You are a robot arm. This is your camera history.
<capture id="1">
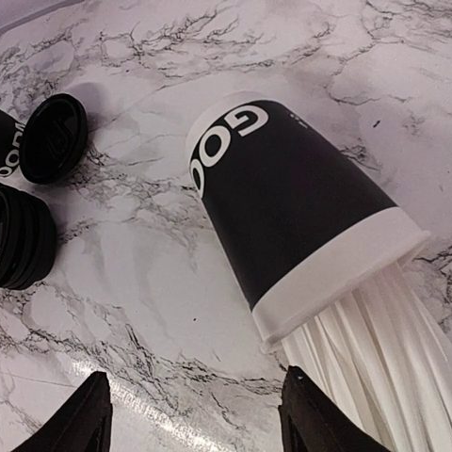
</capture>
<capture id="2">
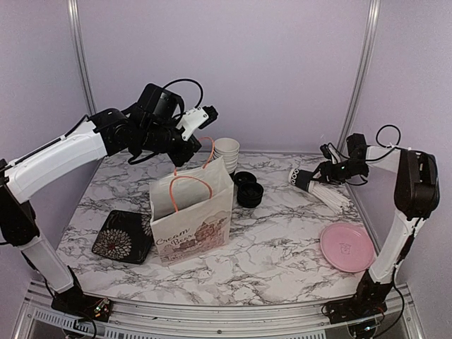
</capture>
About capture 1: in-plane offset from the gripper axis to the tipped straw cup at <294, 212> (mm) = 35 right, 42 up
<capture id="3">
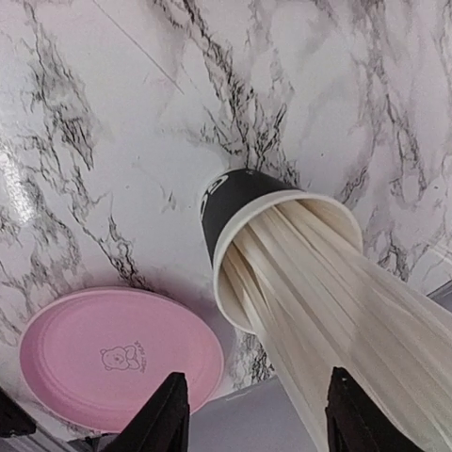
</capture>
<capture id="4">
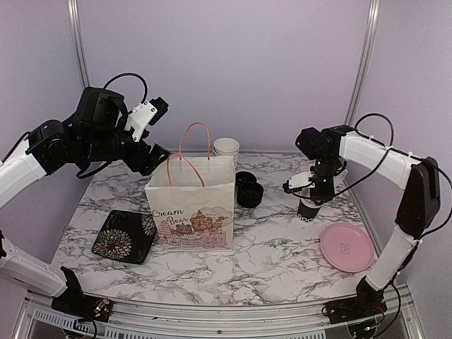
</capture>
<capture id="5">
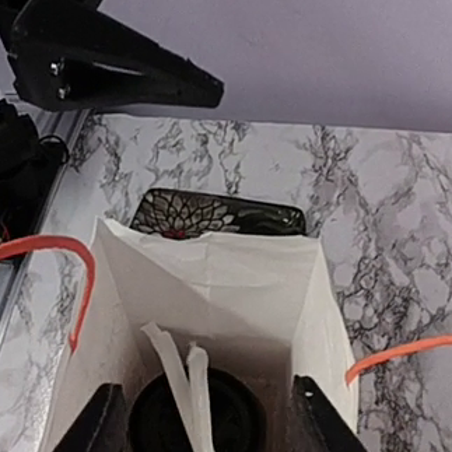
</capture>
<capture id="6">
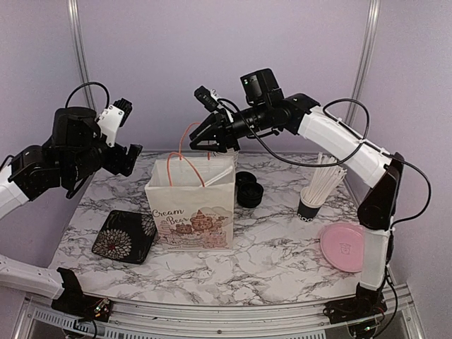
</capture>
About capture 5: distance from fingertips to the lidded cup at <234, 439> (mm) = 213
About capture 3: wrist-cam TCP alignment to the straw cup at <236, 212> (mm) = 10 left, 22 up
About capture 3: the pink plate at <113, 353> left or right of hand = left
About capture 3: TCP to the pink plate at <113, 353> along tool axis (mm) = 133
